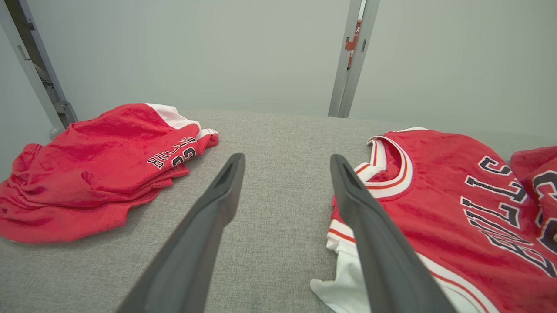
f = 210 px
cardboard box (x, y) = No cardboard box in this image
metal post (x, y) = x=358, y=62
